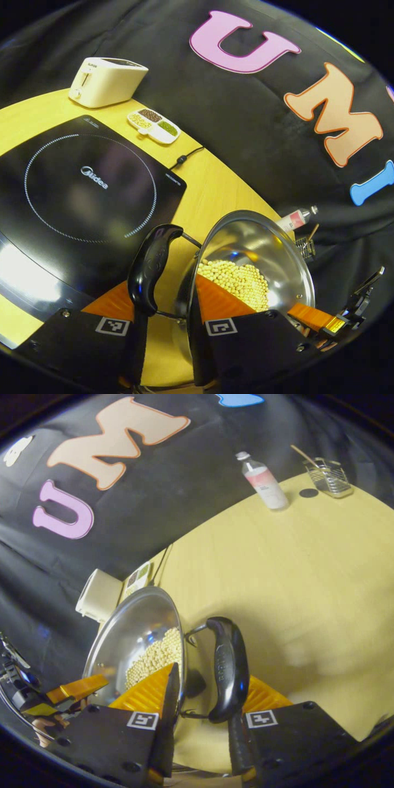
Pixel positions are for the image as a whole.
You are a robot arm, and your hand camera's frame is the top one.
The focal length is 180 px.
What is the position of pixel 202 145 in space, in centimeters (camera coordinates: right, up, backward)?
(2.2, 19.9, -57.1)

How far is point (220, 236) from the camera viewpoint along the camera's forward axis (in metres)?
0.207

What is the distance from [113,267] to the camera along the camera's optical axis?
160mm

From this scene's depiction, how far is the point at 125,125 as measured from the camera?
39.1cm

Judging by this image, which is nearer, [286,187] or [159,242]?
[159,242]

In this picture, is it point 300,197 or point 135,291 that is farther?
point 300,197

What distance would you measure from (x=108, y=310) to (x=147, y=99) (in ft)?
2.067

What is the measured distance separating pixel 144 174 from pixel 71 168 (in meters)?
0.116

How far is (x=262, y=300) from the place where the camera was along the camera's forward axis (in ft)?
0.710

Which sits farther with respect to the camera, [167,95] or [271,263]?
[167,95]

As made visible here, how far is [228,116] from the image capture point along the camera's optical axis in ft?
1.580

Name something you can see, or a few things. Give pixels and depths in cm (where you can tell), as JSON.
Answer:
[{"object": "white appliance", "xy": [106, 83], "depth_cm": 28.2}, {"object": "cable", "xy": [184, 157]}, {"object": "divided dish", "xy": [153, 124], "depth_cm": 45.1}, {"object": "steel pot", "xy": [257, 252], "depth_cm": 25.0}, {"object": "black induction cooktop", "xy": [65, 202], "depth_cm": 15.9}]

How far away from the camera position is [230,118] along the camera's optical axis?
1.591 feet

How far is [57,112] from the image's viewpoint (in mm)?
261

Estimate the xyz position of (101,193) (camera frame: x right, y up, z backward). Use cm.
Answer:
(-12.2, 0.6, -19.9)

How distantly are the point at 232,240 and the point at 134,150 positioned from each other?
23.1 centimetres

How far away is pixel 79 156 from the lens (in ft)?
0.664

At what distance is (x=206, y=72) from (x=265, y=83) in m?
0.174
